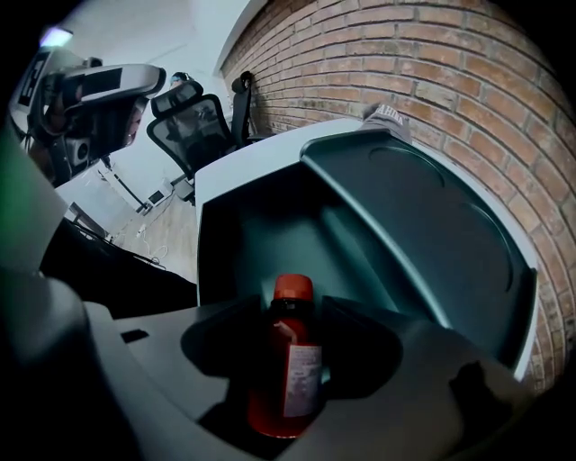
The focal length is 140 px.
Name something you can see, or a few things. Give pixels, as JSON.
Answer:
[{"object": "small bottle", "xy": [291, 360]}]

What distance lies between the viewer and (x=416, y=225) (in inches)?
2.72

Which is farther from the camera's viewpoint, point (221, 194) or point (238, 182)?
point (238, 182)

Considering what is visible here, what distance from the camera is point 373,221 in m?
0.077

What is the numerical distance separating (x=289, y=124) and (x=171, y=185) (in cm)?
259.8

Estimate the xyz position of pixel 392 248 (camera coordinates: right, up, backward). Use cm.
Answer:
(5.8, -1.0, -6.6)

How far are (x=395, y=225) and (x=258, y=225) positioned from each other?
0.497ft

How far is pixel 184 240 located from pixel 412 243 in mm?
1762

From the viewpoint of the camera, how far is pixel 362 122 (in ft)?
1.311

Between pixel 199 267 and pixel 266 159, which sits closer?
pixel 199 267

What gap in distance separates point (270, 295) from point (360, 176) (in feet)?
0.457

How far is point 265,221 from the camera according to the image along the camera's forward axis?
0.180 meters

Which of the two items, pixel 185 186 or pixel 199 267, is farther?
pixel 185 186

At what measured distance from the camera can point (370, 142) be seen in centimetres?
13.4

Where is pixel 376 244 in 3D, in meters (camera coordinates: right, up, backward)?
(0.055, -0.009, -0.079)

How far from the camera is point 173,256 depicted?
3.947 ft

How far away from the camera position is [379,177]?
0.098m

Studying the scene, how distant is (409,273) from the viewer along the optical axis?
5.8 centimetres
